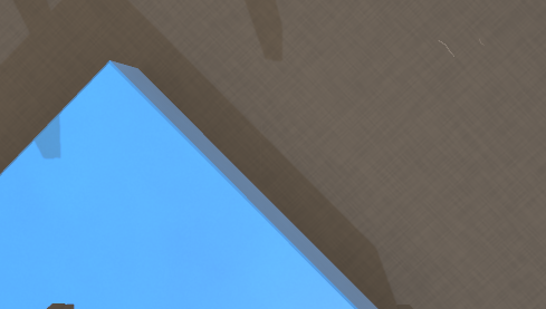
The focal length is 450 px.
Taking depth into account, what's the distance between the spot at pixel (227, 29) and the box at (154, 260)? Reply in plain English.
Looks like 3.8 inches.

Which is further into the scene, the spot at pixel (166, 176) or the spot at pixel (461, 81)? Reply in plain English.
The spot at pixel (461, 81).

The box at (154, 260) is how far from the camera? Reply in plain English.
6.2 inches or so.

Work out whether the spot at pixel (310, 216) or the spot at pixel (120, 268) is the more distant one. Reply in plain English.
Farther: the spot at pixel (310, 216)

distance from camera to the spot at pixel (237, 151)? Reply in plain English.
It's roughly 7.4 inches from the lens.

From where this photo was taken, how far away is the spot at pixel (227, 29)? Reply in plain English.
It's about 7.2 inches away.

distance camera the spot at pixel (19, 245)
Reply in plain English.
6.1 inches or so.

